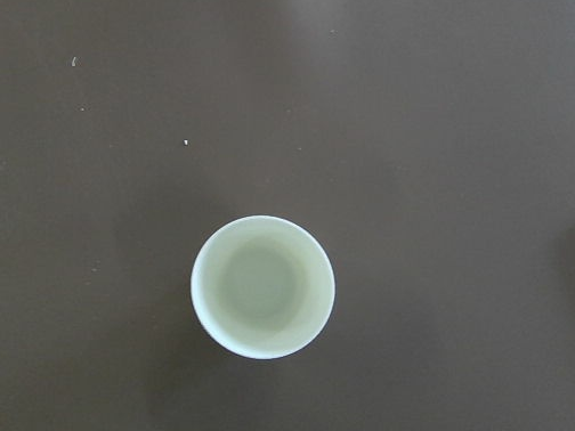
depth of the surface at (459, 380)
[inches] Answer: approximately 14.6 in
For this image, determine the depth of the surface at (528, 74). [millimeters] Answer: approximately 403 mm
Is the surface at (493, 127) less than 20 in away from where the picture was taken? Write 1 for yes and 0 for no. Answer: 1
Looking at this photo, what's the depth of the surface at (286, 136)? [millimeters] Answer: approximately 381 mm
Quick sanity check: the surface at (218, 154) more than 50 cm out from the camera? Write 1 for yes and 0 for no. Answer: 0
